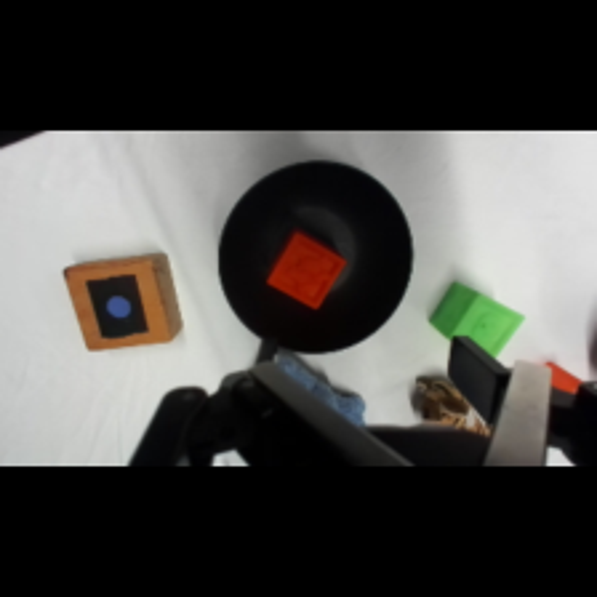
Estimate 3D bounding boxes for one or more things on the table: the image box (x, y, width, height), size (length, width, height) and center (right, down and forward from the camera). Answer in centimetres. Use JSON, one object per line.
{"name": "wooden block", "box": [64, 253, 117, 99], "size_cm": [9.1, 8.9, 3.8], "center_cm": [-17.4, 0.2, 33.6]}
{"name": "green block", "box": [432, 283, 93, 74], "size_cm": [6.5, 5.2, 4.9], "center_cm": [18.4, 2.0, 34.3]}

